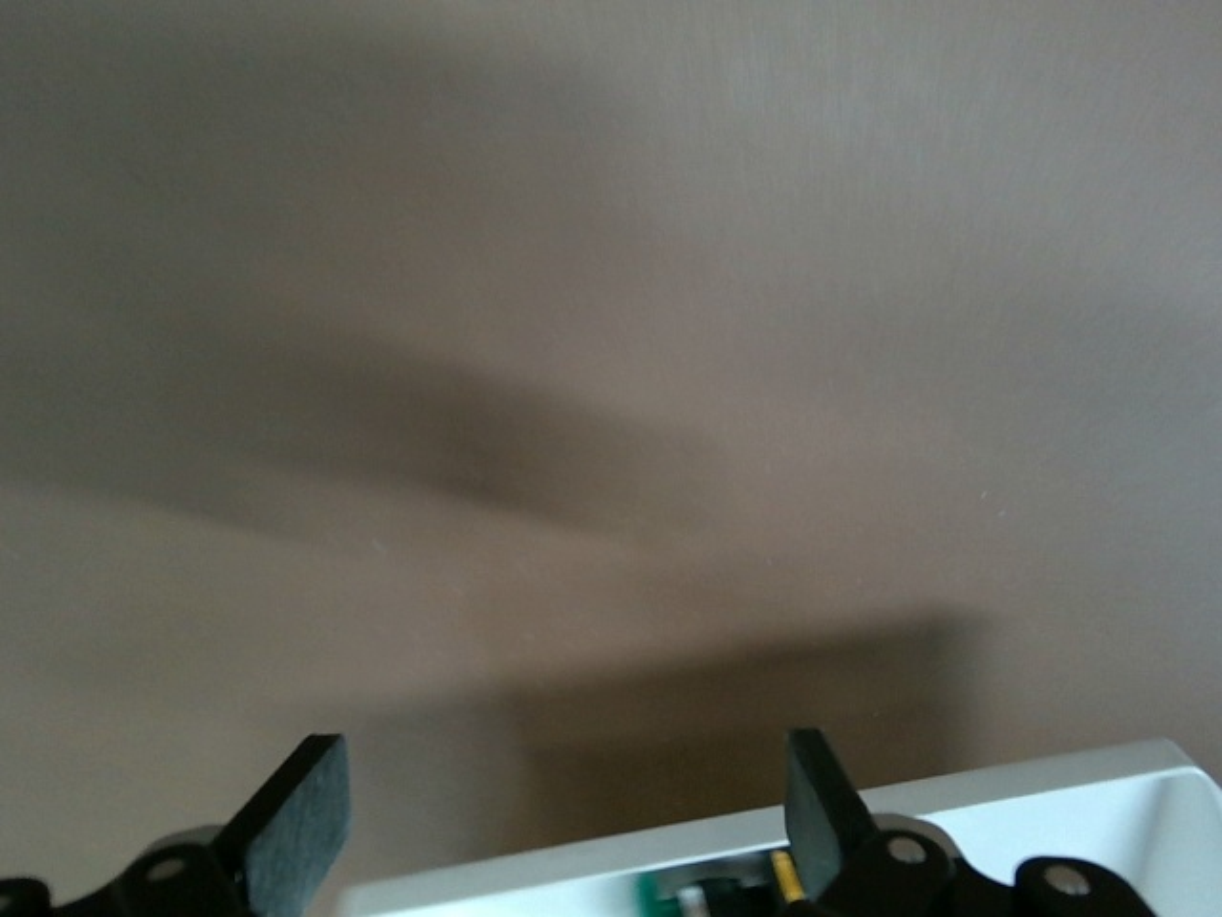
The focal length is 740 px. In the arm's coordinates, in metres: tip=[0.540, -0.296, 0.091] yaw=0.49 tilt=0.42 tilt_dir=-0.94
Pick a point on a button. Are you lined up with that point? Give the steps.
Button: pixel (659, 889)
Going straight down, the gripper lands at: (565, 516)
Offset right in the picture: about 0.022 m
Offset up in the picture: about -0.075 m
Picture right, in the arm's axes = (cos(yaw), sin(yaw)) = (cos(0.49), sin(0.49)) = (0.882, 0.471)
Picture up, in the arm's axes = (-sin(yaw), cos(yaw)) = (-0.471, 0.882)
Move = offset right * picture right + offset up * picture up = 0.022 * (0.882, 0.471) + (-0.075) * (-0.471, 0.882) = (0.055, -0.056) m
Target = tip + move = (0.540, -0.296) + (0.055, -0.056) = (0.595, -0.352) m
Length of the move = sqrt(0.055^2 + (-0.056)^2) = 0.078 m
Lined up (within 0.02 m)? 0.078 >= 0.02, so no
